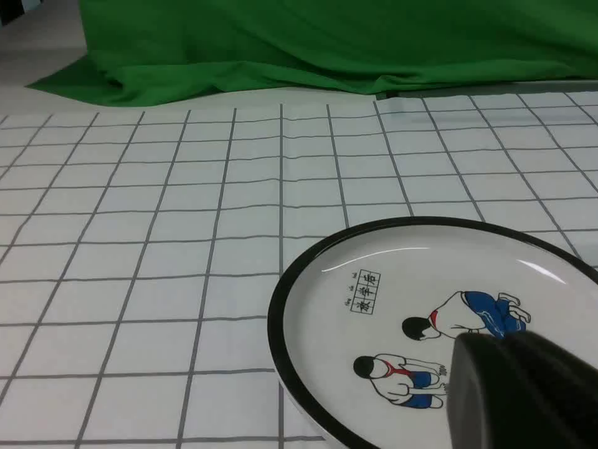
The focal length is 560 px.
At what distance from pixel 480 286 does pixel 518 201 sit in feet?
0.393

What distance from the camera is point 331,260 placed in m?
0.347

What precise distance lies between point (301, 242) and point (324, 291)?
0.064m

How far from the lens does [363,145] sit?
509mm

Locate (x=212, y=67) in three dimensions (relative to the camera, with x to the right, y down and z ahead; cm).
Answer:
(-9.7, -17.5, 63.0)

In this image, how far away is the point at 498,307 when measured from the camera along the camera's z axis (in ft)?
1.059

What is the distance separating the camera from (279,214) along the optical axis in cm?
41.7

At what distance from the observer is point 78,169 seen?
1.599 feet

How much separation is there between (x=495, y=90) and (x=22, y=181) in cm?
47.0

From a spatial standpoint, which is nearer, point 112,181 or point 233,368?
point 233,368

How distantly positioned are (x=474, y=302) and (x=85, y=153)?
368 mm

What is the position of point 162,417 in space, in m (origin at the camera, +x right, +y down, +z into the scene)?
(-0.066, 0.094, 0.272)

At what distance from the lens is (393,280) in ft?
1.120

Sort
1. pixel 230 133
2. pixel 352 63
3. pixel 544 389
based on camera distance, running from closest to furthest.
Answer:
pixel 544 389 < pixel 230 133 < pixel 352 63

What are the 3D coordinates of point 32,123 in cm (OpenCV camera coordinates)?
(-27.5, -10.4, 57.5)

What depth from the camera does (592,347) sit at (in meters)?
0.293

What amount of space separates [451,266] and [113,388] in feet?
0.684

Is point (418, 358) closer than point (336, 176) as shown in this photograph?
Yes

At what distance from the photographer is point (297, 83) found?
2.066 feet

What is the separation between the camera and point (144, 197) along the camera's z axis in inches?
17.48

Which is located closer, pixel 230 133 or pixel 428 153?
pixel 428 153

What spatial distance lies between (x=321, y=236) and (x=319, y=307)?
82 millimetres

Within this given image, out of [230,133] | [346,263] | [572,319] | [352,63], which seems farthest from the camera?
[352,63]
